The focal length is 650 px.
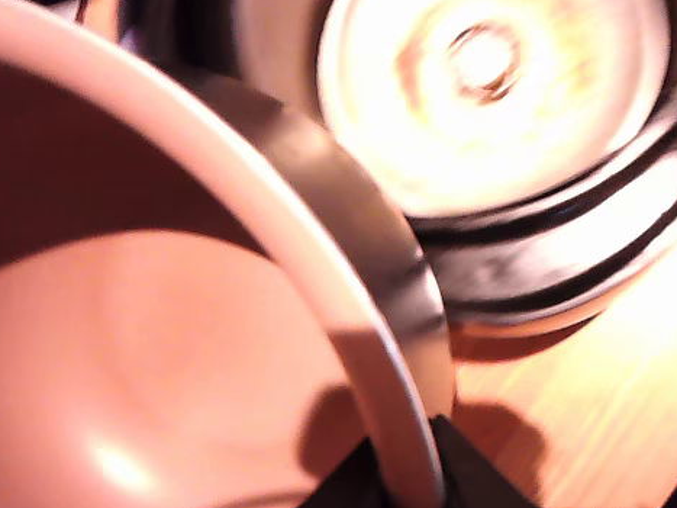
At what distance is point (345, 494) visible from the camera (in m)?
0.096

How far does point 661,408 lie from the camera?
34.7 centimetres

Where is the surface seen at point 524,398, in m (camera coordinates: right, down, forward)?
(0.107, 0.083, 0.369)

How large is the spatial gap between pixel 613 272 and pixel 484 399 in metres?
0.194

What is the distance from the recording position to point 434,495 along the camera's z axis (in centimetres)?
9.7

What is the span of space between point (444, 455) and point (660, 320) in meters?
0.289

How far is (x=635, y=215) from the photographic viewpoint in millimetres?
197

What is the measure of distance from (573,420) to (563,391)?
0.056 feet

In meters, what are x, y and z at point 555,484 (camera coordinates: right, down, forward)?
(0.123, 0.131, 0.361)

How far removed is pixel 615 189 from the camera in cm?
20.0

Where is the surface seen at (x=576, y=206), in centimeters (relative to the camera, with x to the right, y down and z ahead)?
(7.6, -1.5, 20.5)

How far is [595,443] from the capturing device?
0.357m

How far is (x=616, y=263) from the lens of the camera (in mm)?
198

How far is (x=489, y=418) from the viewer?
1.227 ft

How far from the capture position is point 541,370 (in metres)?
0.367
